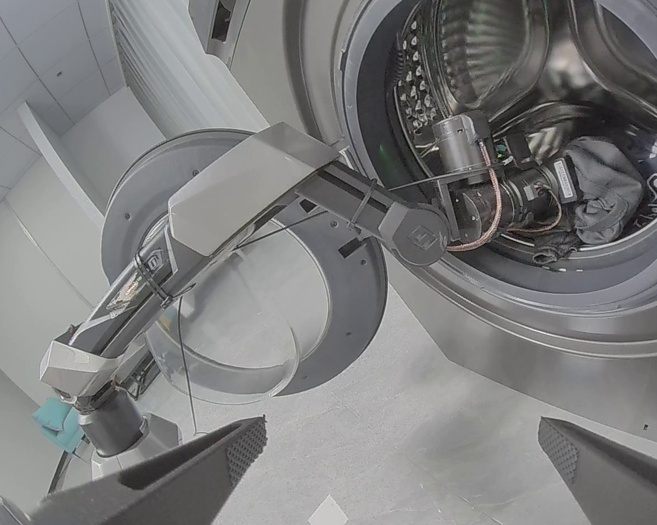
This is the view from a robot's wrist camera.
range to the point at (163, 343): 44 cm
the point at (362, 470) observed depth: 57 cm
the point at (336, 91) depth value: 27 cm
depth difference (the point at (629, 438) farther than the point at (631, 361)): 7 cm
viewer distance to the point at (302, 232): 37 cm
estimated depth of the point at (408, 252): 25 cm
